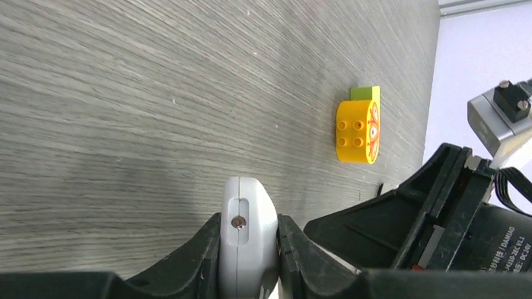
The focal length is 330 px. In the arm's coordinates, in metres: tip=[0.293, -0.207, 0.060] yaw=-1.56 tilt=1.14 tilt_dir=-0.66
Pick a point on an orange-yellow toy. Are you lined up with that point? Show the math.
Orange-yellow toy: pixel (359, 109)
Going straight down, the gripper lands at: (177, 213)
Error right in the image ≈ 0.201 m
Error up in the image ≈ 0.075 m
Image right, in the arm's axes = (cos(yaw), sin(yaw)) = (cos(-1.56), sin(-1.56)) = (0.011, -1.000)
Image up, in the arm's axes = (-sin(yaw), cos(yaw)) = (1.000, 0.011)
Move = error right * image right + error up * image up = 0.201 * (0.011, -1.000) + 0.075 * (1.000, 0.011) = (0.077, -0.200) m
Goal = tip + move = (0.293, -0.207) + (0.077, -0.200) = (0.370, -0.407) m
Length of the move = sqrt(0.077^2 + (-0.200)^2) = 0.214 m
Lined up (within 0.02 m)? 0.214 >= 0.02, so no
